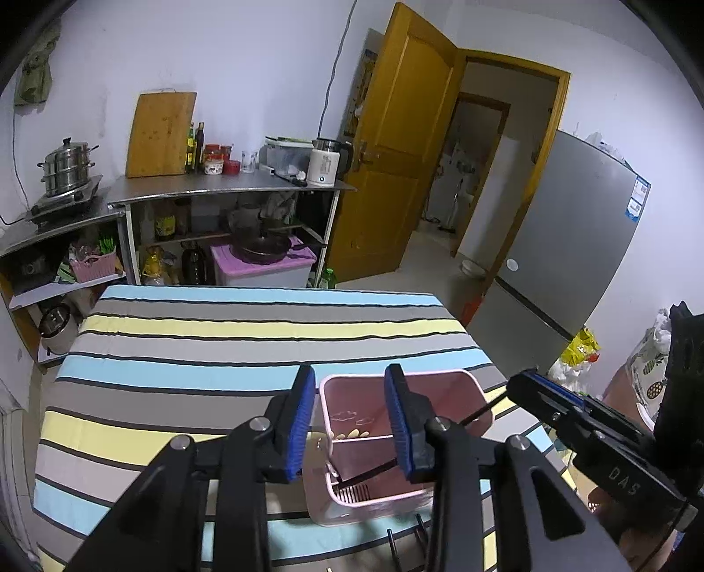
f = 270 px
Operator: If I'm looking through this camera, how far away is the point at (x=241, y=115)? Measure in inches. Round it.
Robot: 44 inches.
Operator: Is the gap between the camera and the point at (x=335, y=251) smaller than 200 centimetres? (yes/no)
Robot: Yes.
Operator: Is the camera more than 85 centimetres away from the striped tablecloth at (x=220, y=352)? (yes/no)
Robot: No.
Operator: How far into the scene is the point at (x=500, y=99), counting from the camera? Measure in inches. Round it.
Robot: 78 inches.
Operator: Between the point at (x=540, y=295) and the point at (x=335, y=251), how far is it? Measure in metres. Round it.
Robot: 1.20 metres.
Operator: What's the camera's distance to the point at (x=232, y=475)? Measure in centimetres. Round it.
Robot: 6 centimetres.
